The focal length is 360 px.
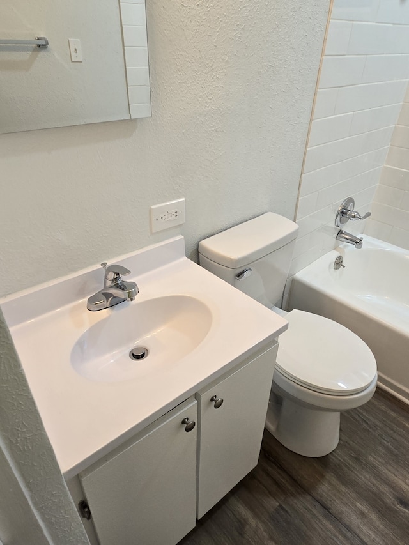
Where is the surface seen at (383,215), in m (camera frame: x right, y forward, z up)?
(1.08, 2.19, 0.34)

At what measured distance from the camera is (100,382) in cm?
82

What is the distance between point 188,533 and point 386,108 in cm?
204

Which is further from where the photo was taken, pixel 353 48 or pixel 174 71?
pixel 353 48

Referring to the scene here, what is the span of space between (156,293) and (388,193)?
5.43ft

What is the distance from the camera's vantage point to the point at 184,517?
110 centimetres

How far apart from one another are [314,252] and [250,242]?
2.52 ft

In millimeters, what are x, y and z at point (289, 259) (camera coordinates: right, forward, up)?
(350, 1485, 55)

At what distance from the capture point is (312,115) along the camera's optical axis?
56.5 inches

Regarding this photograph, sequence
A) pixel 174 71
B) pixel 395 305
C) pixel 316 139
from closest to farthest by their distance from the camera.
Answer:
pixel 174 71 → pixel 316 139 → pixel 395 305

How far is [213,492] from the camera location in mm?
1192

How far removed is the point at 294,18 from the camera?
1166 millimetres

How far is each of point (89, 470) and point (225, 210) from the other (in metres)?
0.93

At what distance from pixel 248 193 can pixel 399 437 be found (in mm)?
1241

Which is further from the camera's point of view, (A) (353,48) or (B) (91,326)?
(A) (353,48)

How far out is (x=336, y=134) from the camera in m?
1.60

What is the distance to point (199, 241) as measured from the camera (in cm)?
132

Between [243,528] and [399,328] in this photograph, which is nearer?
[243,528]

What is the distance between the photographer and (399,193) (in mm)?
2061

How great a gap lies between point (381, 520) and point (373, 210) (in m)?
1.62

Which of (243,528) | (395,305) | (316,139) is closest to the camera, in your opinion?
(243,528)

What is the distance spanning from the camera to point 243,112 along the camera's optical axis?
1188 millimetres

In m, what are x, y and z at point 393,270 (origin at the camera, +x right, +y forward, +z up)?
(1.10, 2.12, 0.01)
